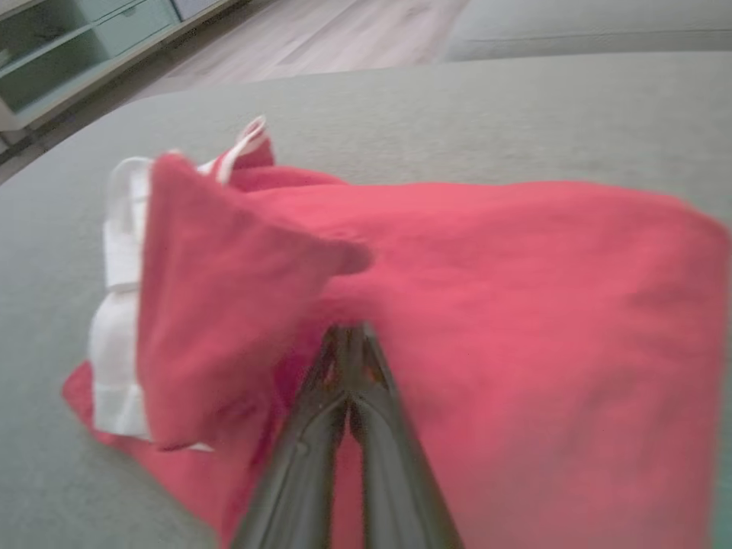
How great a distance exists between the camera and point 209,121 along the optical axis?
1.088 feet

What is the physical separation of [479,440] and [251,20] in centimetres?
289.3

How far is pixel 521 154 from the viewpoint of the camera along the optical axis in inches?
7.50

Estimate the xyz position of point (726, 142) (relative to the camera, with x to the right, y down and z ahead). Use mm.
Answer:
(156, -57, 169)

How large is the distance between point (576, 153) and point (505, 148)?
1.27 inches

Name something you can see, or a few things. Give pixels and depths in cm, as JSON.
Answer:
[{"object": "red garment", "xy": [543, 344], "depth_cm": 8.7}, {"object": "low cabinet", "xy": [46, 52], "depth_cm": 156.0}]

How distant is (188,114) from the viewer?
0.366 metres

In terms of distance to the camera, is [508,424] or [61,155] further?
[61,155]

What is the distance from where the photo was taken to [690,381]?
0.081 meters

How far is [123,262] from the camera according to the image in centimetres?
12.9

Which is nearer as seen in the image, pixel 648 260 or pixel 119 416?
pixel 648 260

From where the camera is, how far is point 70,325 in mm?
189

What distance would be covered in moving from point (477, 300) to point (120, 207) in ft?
0.425

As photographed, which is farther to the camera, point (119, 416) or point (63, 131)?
point (63, 131)

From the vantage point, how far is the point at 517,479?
74 mm

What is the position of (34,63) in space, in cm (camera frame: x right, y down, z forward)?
(-141.6, -90.9, 153.8)

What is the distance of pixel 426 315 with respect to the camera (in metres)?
0.098

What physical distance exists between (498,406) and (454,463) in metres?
0.015
